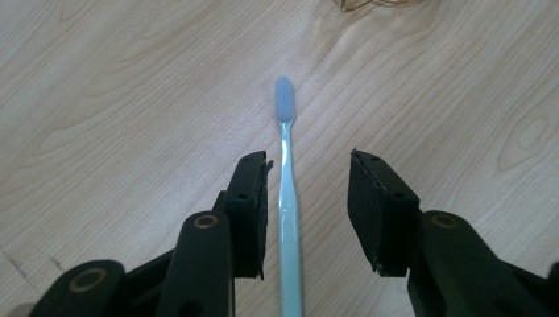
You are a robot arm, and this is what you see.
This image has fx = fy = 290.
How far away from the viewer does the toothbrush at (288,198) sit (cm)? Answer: 18.2
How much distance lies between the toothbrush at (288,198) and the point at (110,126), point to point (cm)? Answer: 12.9
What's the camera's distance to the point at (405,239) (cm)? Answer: 7.2
